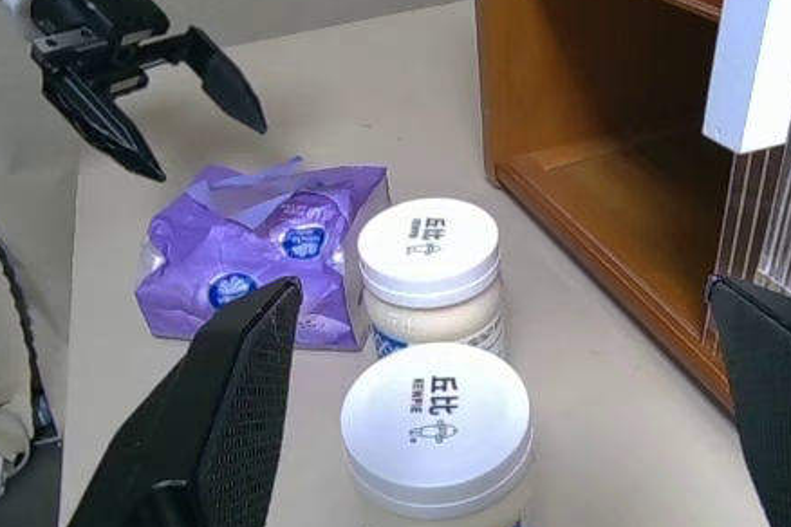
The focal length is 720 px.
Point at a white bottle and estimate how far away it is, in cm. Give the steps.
Pixel: (437, 416)
Edges: (355, 481), (530, 479)
Apparent size = √((530 - 355)² + (481 - 479)²) = 175 px
True size ≈ 4.8 cm
Distance from the camera = focal length × true size / apparent size = 720 × 4.8 / 175 = 19.7 cm
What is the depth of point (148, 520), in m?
0.067
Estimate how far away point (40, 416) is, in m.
1.253
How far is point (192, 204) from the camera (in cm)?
35.7
